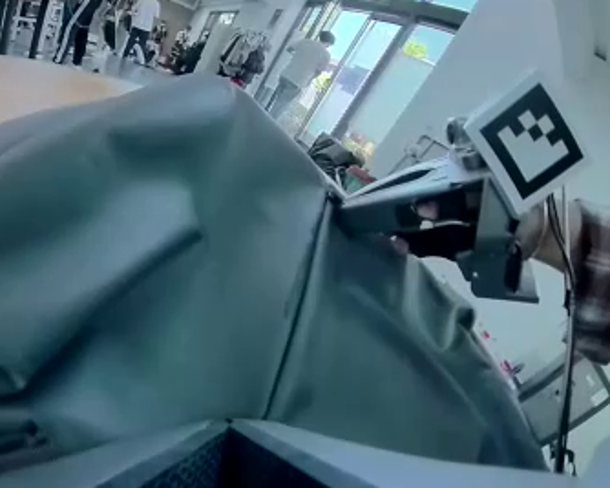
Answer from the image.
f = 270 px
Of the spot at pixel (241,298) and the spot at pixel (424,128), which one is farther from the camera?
The spot at pixel (424,128).
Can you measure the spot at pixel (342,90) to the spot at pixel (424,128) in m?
1.81 metres.
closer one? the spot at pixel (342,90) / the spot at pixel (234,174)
The spot at pixel (234,174).
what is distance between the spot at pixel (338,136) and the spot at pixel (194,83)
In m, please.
4.39 metres.
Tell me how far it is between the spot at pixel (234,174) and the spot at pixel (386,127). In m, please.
4.00 metres.
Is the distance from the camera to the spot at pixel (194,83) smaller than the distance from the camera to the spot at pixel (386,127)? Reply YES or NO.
YES.
